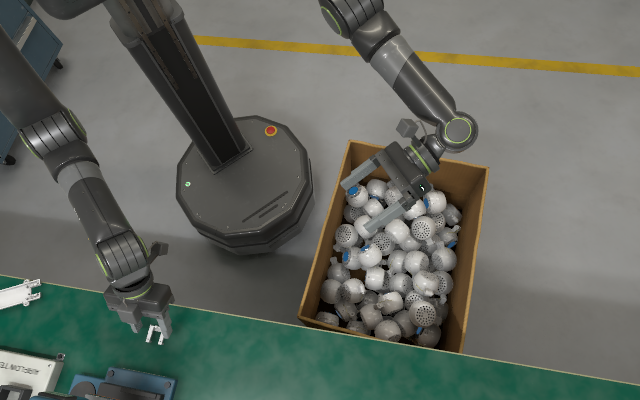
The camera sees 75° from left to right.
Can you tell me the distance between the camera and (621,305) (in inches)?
59.45

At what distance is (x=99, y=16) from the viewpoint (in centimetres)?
231.6

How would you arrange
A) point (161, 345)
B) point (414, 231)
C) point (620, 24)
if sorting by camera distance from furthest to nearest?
1. point (620, 24)
2. point (414, 231)
3. point (161, 345)

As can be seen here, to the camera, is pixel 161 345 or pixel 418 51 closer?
pixel 161 345

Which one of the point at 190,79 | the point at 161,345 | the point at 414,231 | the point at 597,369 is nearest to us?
the point at 161,345

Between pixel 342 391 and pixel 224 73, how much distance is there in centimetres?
170.8

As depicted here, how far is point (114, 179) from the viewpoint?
74.85 inches

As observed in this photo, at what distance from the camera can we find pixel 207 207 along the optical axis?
4.978ft

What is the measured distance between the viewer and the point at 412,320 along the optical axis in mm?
1109

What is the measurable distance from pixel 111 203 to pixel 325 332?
1.550 feet

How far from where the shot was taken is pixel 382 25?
70.9cm

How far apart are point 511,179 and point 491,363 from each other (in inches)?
44.15

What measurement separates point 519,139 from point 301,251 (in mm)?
1053

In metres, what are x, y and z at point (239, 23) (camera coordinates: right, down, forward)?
(-0.425, -0.932, 2.205)

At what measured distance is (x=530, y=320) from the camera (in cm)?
151.7

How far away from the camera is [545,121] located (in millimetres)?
1824

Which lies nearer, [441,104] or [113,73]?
[441,104]

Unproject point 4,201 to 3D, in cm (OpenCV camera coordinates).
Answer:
(-144.2, 0.7, 190.7)

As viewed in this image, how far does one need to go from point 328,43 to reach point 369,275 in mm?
1355

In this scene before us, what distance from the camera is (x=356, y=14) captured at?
2.291 feet

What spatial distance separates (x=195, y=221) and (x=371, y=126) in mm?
886

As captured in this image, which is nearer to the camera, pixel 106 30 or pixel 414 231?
pixel 414 231

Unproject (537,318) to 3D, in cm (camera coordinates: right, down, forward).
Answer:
(79.1, 43.1, 151.8)
